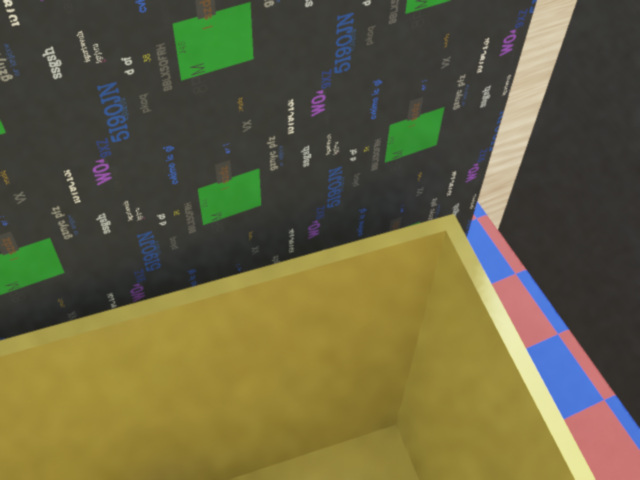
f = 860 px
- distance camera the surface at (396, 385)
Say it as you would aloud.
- three hundred seventy-nine millimetres
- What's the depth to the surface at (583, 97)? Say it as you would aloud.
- seven hundred ninety-six millimetres
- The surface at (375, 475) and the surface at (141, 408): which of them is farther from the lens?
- the surface at (375, 475)
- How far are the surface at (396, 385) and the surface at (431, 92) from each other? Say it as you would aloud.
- one hundred fifty-five millimetres
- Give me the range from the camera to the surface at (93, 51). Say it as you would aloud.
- two hundred one millimetres
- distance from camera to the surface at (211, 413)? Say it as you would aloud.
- three hundred thirty-seven millimetres
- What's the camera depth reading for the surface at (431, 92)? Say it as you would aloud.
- two hundred sixty-nine millimetres
